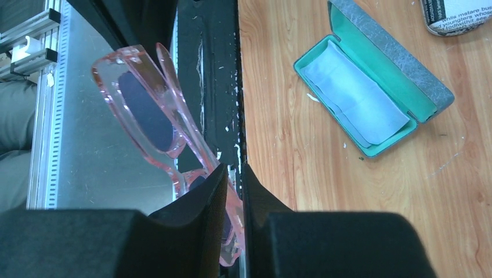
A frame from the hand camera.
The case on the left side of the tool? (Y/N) N
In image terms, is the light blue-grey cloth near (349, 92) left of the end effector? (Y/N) N
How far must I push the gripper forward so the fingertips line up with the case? approximately 3.7 inches
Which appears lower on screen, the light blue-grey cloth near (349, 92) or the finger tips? the finger tips
